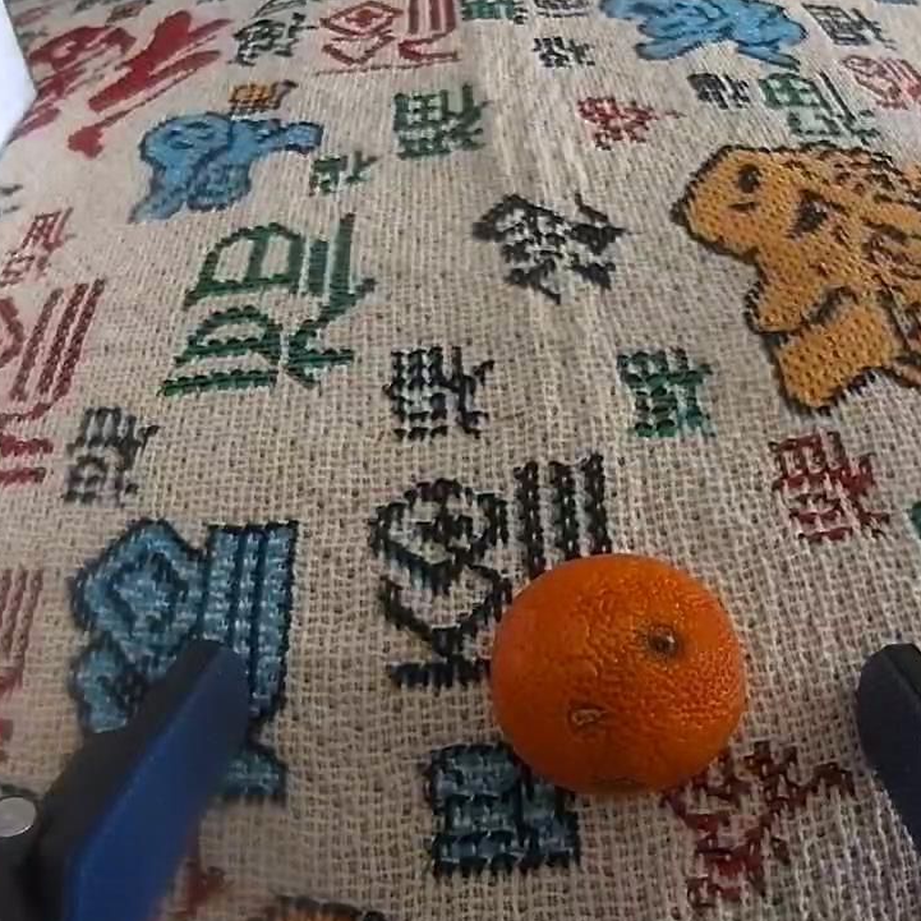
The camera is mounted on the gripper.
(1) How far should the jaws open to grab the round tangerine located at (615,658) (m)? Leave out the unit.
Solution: 0.032
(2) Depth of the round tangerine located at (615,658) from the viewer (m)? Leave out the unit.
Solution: 0.091
